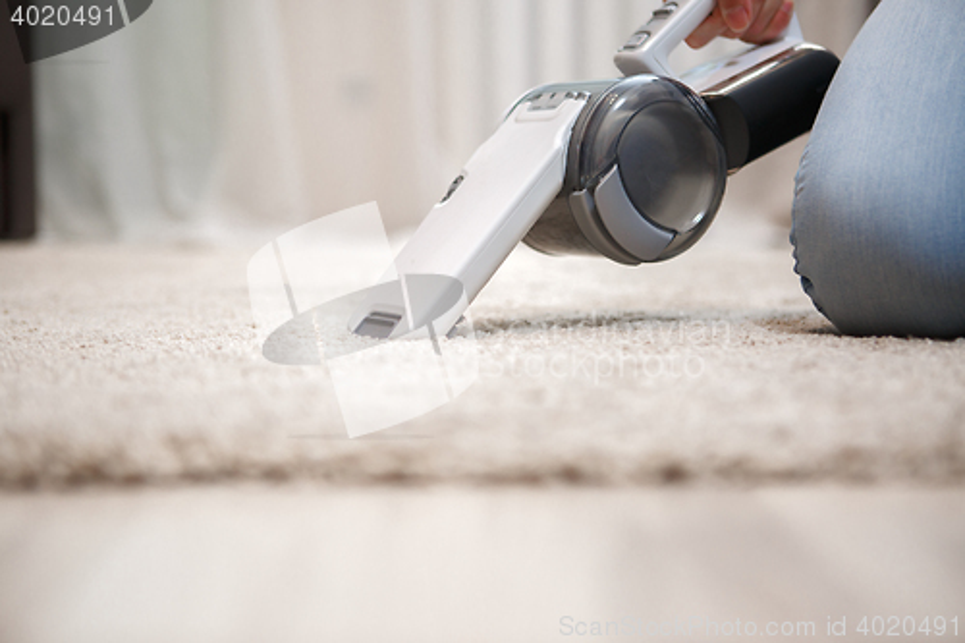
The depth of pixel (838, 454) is 19.3 inches.
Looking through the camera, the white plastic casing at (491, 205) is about 28.7 inches away.
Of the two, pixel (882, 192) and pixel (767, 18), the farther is pixel (767, 18).
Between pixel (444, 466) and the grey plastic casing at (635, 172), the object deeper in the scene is the grey plastic casing at (635, 172).
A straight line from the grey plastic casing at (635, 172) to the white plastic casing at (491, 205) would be 3.9 inches long.
